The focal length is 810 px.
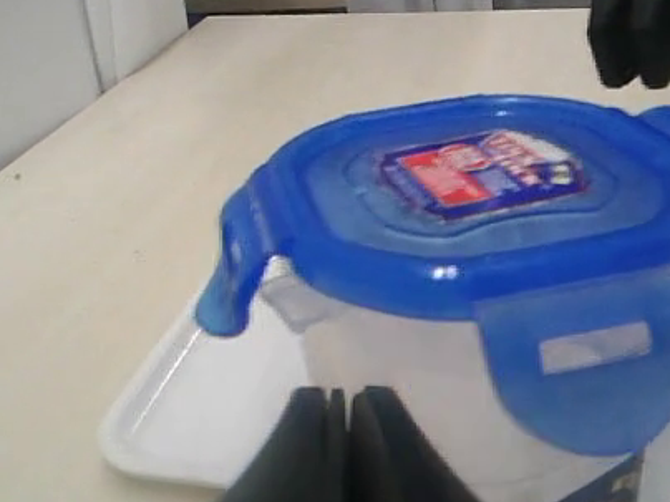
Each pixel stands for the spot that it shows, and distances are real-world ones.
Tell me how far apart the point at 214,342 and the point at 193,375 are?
0.03 m

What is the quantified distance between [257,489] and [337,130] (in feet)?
0.35

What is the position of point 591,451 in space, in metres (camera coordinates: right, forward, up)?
(0.049, 0.156, -0.039)

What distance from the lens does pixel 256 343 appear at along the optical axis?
1.372ft

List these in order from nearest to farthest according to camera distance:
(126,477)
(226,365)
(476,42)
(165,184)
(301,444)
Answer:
1. (301,444)
2. (126,477)
3. (226,365)
4. (165,184)
5. (476,42)

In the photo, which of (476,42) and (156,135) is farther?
(476,42)

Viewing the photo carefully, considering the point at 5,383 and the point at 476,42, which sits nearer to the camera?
the point at 5,383

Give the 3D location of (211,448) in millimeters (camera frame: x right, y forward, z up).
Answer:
(-54, 355, -86)

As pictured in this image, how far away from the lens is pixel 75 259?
51.7 centimetres

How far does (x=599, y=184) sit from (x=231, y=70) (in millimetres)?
706

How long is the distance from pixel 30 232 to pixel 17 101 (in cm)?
18.2

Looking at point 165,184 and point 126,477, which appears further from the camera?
point 165,184

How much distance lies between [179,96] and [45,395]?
1.384 ft

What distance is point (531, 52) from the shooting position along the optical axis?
0.78 metres

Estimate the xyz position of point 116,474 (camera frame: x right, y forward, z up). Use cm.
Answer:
(-9.2, 34.8, -9.5)

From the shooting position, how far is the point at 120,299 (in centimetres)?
47.2

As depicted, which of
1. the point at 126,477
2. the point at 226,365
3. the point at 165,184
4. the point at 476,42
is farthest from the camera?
the point at 476,42

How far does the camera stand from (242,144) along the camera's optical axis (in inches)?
25.70

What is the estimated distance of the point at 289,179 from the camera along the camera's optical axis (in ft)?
0.53

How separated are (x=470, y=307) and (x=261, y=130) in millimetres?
564

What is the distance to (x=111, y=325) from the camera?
44.9cm

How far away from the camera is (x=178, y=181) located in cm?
60.3

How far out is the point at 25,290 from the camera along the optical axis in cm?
48.9
